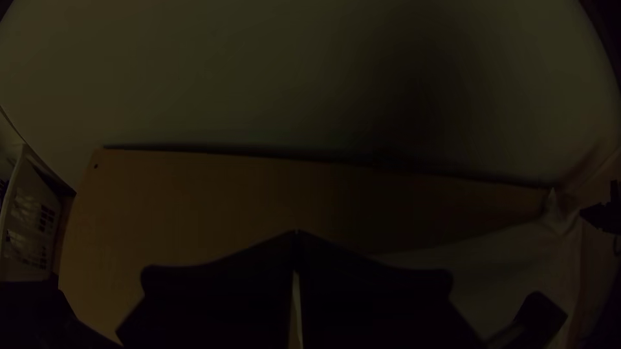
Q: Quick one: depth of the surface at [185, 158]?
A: Approximately 22.1cm.
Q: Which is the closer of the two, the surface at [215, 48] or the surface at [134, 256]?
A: the surface at [215, 48]
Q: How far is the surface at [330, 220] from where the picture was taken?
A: Roughly 19.7cm from the viewpoint.
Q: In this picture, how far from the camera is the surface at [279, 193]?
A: That's 20.7cm.
